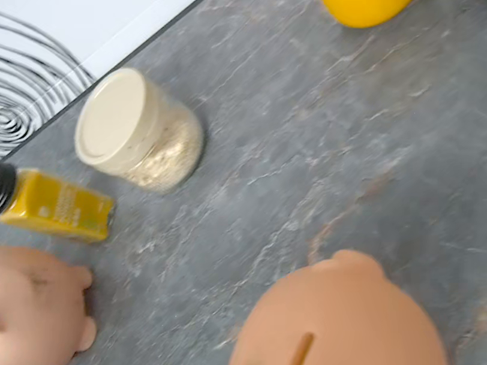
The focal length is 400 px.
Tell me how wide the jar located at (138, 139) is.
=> Approx. 10.0 cm.
